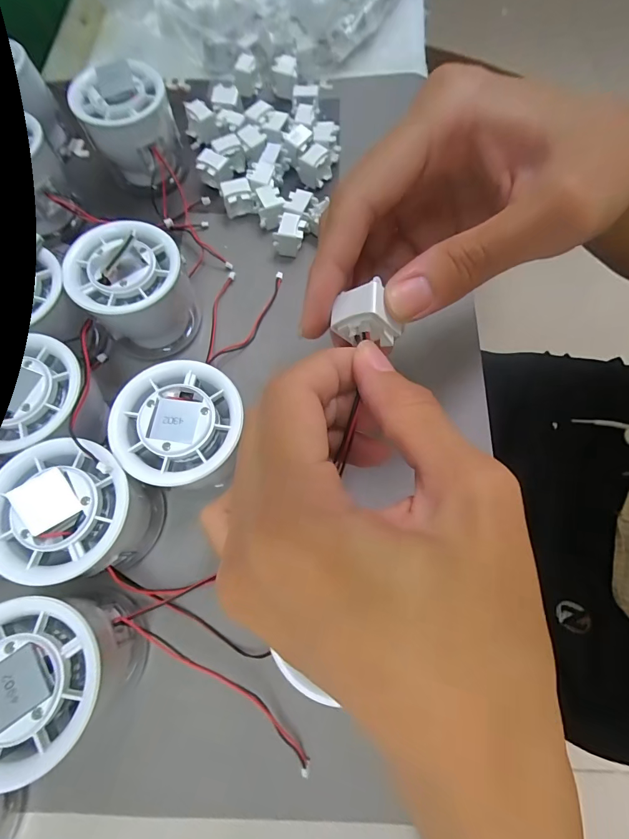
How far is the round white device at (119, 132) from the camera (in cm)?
25.3
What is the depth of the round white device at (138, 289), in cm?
21.6
